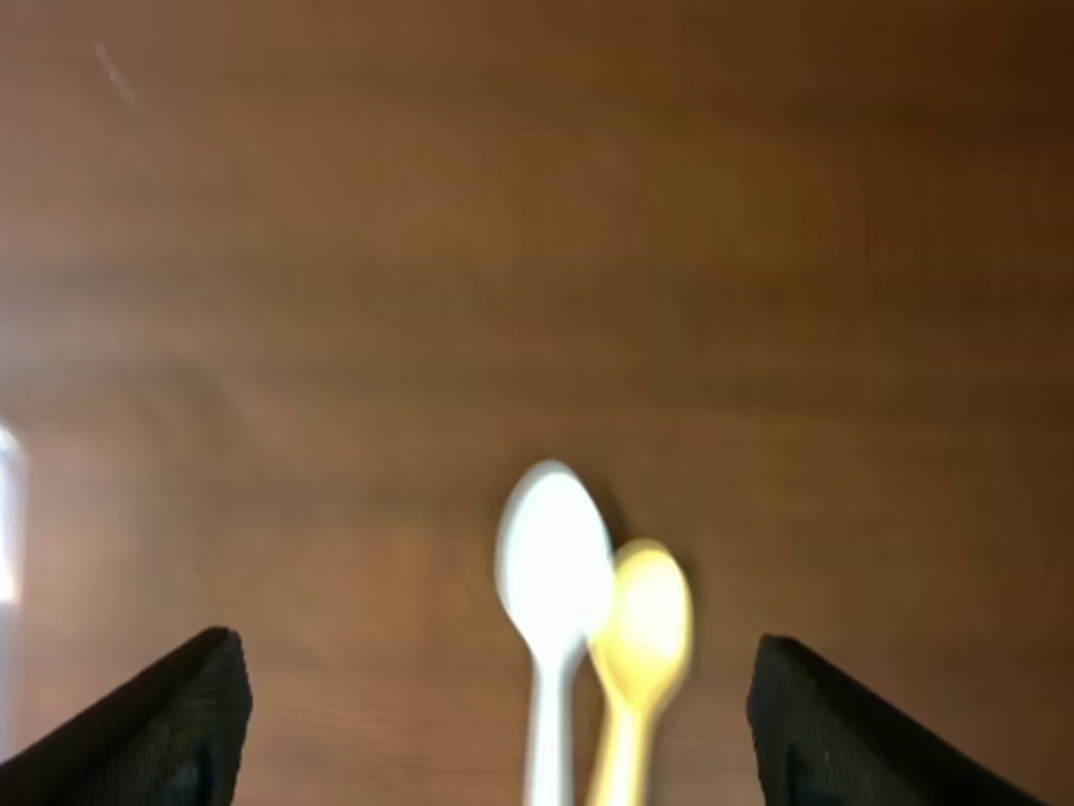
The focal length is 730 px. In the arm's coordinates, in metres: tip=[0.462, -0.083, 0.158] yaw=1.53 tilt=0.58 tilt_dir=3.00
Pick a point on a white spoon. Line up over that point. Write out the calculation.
White spoon: pixel (556, 558)
Spot straight below the gripper: (467, 565)
Offset right in the image ≈ 0.032 m
Offset up in the image ≈ 0.003 m
Image right, in the arm's axes = (cos(yaw), sin(yaw)) = (cos(1.53), sin(1.53)) = (0.041, 0.999)
Image up, in the arm's axes = (-sin(yaw), cos(yaw)) = (-0.999, 0.041)
Move = offset right · image right + offset up · image up = 0.032 · (0.041, 0.999) + 0.003 · (-0.999, 0.041) = (-0.002, 0.032) m
Goal = tip + move = (0.462, -0.083) + (-0.002, 0.032) = (0.460, -0.051) m
Distance to move = √((-0.002)² + 0.032²) = 0.032 m
Lined up already (within 0.02 m)? 0.032 ≥ 0.02, so no
